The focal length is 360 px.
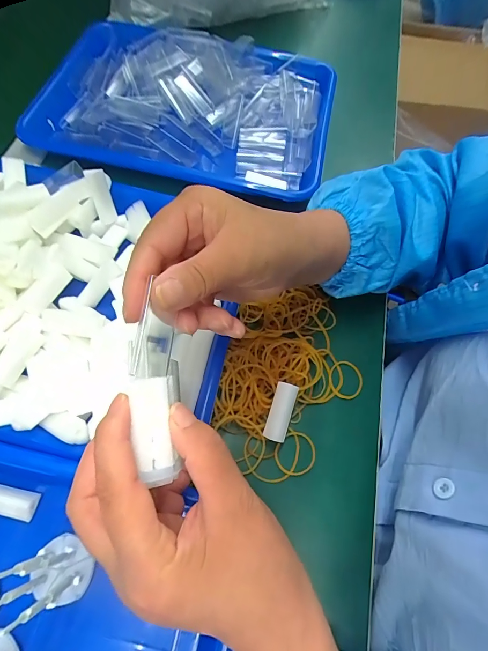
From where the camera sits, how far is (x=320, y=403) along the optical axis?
0.306 metres

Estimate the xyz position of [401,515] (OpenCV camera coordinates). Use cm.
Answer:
(10.3, 12.4, 23.4)

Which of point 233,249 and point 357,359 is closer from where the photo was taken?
point 233,249

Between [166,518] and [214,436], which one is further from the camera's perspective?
[166,518]

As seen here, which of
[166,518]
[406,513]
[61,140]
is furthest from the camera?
[61,140]

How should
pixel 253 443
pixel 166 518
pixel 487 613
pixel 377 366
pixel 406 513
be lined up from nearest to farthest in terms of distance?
pixel 487 613 → pixel 166 518 → pixel 406 513 → pixel 253 443 → pixel 377 366

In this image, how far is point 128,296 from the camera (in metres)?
0.191

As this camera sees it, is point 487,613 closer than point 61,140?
Yes

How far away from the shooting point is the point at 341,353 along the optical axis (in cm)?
32.8

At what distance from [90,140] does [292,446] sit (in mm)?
379

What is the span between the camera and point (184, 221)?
200mm

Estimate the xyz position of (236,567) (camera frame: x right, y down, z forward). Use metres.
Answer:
(-0.003, 0.106, 0.158)

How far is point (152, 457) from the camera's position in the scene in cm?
17.8

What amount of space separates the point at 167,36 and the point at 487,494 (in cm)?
56.4

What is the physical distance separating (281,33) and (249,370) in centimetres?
66.3

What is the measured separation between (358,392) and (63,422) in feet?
0.767

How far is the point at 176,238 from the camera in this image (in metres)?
0.200

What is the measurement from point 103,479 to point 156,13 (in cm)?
58.5

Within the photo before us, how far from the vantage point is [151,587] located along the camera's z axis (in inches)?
5.72

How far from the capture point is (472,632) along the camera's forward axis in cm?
16.9

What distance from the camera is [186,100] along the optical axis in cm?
42.8

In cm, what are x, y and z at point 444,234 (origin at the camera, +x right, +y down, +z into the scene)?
(17.1, -7.8, 30.6)

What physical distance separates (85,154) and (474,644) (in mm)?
490
